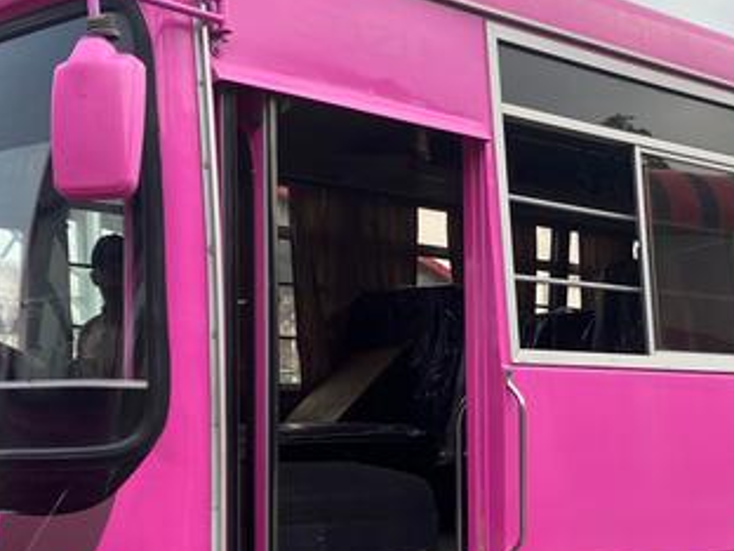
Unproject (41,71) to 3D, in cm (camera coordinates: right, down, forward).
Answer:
(-80, -50, 378)

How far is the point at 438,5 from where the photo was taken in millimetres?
4331

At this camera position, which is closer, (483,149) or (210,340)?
(210,340)

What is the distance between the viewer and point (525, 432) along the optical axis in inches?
167

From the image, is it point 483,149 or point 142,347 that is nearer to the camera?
point 142,347

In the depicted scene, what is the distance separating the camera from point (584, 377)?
14.7 feet

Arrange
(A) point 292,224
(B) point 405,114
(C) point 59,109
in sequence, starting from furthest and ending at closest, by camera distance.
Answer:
1. (A) point 292,224
2. (B) point 405,114
3. (C) point 59,109

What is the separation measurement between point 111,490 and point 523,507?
132cm

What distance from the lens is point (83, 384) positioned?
3512 millimetres

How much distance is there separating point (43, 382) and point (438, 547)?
1693 millimetres

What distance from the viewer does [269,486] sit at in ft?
12.1

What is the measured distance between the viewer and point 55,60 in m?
3.76

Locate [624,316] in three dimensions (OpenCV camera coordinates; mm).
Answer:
(850, 134, 4723)

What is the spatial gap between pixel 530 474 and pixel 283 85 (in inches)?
52.4

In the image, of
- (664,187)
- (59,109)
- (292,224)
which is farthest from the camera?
(292,224)

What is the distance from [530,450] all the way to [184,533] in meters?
1.22

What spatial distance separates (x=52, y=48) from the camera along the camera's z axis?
3.78m

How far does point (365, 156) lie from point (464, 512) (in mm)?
1709

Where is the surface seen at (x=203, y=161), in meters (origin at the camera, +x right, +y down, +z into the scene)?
(-0.39, -0.27, 3.63)

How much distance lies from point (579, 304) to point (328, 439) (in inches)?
43.7

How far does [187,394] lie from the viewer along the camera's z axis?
11.5 feet

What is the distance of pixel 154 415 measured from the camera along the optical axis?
346 cm

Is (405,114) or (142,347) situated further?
(405,114)
